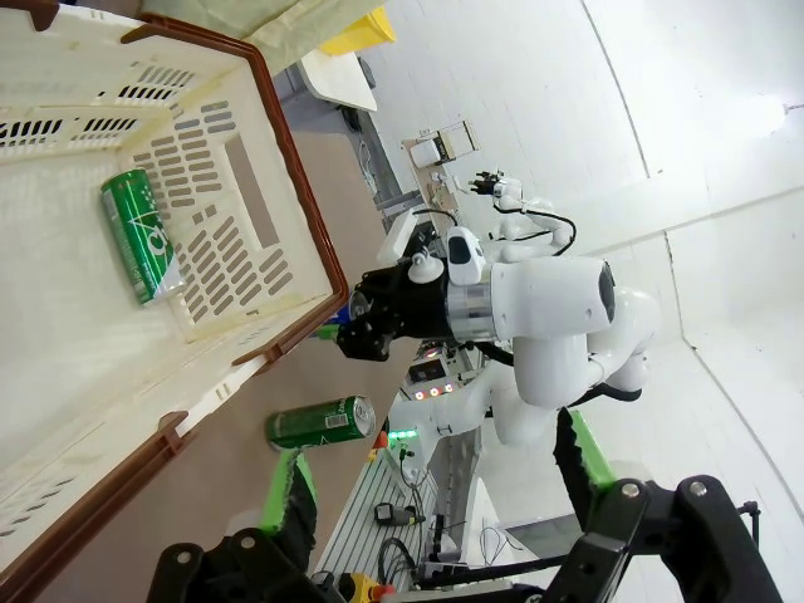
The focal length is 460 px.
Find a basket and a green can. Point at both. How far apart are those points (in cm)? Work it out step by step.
Basket: pixel (109, 377), depth ≈ 34.9 cm
Green can: pixel (342, 420), depth ≈ 50.6 cm
Gap across the image ≈ 20.6 cm
Depth gap = 50.6 - 34.9 = 15.7 cm
Straight-line distance = sqrt(gap across the image^2 + depth gap^2) = sqrt(20.6^2 + 15.7^2) = 25.9 cm
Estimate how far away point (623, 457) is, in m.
3.20
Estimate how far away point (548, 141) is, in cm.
387.6
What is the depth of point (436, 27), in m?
3.71
